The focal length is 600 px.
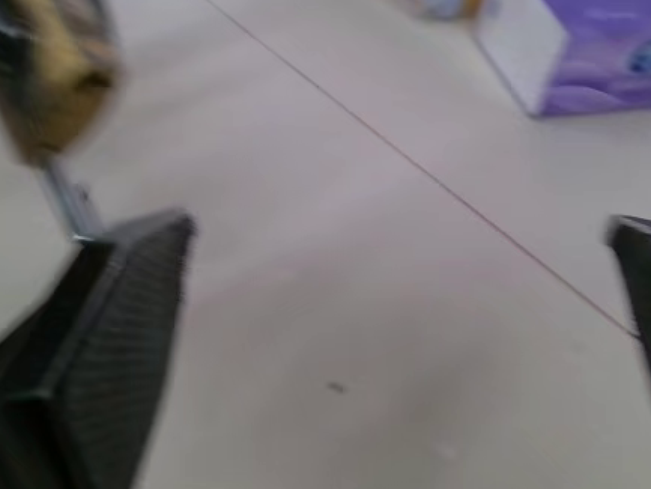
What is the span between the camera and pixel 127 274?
0.07 meters

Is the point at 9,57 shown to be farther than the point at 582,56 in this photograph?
No

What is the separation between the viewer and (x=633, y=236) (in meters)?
0.09

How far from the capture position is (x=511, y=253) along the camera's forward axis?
28.4 centimetres

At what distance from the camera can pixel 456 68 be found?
0.40 m

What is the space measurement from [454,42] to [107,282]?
1.281 ft

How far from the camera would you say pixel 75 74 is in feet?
0.26

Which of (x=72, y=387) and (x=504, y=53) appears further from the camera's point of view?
(x=504, y=53)

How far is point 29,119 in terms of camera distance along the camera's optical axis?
0.08m

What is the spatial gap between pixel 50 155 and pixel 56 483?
4.4 centimetres

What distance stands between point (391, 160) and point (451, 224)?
0.187ft

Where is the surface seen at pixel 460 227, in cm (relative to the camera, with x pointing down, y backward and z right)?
(-0.8, -29.6, 6.7)

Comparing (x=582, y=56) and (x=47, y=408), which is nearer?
(x=47, y=408)

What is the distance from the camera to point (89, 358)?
6.3 cm

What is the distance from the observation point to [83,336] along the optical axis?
0.06 m

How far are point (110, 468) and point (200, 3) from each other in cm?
41.1

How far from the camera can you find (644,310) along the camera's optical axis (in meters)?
0.09

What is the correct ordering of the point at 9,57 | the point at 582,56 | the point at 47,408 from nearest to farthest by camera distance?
1. the point at 47,408
2. the point at 9,57
3. the point at 582,56

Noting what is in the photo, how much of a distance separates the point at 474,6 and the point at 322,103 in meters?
0.14

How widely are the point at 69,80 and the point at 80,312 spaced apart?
0.04 m

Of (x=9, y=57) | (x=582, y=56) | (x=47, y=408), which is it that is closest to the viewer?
(x=47, y=408)

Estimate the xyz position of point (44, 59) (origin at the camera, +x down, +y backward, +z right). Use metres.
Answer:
(-0.026, -0.080, -0.039)

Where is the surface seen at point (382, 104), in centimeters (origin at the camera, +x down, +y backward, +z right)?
(-8.7, -36.5, 3.5)
